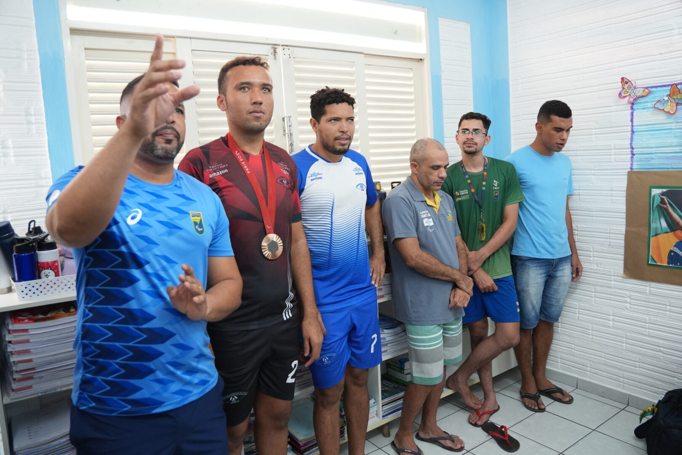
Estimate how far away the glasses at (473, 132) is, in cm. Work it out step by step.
Edge pixels: (456, 132), (486, 133)
True size ≈ 16.6 cm
Size in pixels = √((486 - 456)² + (133 - 132)²) = 30 px
Focal length ≈ 470 px
Depth = focal length × true size / size in pixels = 470 × 16.6 / 30 = 260.1 cm
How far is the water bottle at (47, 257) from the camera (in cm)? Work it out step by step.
Edge pixels: (46, 239), (49, 278)
True size ≈ 13.5 cm
Size in pixels = √((49 - 46)² + (278 - 239)²) = 39 px
Depth = focal length × true size / size in pixels = 470 × 13.5 / 39 = 162.7 cm
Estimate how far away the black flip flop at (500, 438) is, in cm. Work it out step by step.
Edge pixels: (486, 421), (516, 451)
True size ≈ 22.0 cm
Size in pixels = √((516 - 486)² + (451 - 421)²) = 42 px
Depth = focal length × true size / size in pixels = 470 × 22.0 / 42 = 246.2 cm
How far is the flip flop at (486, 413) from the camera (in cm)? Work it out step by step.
Edge pixels: (469, 423), (499, 405)
True size ≈ 19.6 cm
Size in pixels = √((499 - 469)² + (423 - 405)²) = 35 px
Depth = focal length × true size / size in pixels = 470 × 19.6 / 35 = 263.2 cm
